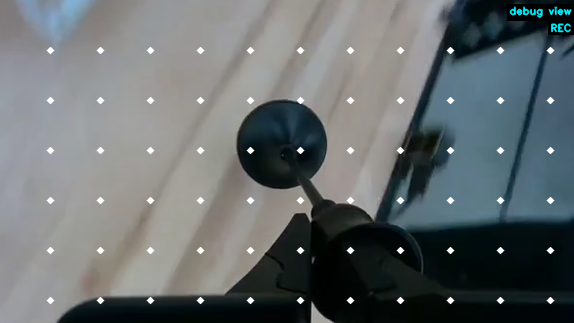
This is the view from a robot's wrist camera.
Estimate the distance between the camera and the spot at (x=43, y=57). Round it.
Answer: Measured from the camera, the spot at (x=43, y=57) is 23 cm away.
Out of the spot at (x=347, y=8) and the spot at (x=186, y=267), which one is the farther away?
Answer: Comparing the spot at (x=186, y=267) and the spot at (x=347, y=8), the more distant object is the spot at (x=347, y=8).
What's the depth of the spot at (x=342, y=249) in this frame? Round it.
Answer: Seen from the camera, the spot at (x=342, y=249) lies at a depth of 8 cm.
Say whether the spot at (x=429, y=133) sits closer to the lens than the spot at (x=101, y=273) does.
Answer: No.
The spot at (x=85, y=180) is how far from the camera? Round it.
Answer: Judging by eye, the spot at (x=85, y=180) is 24 cm from the camera.
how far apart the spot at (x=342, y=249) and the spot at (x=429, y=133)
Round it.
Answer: distance from the spot at (x=342, y=249) to the spot at (x=429, y=133) is roughly 35 cm
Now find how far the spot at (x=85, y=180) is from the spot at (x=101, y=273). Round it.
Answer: A string stretched from the spot at (x=101, y=273) to the spot at (x=85, y=180) would measure 7 cm.
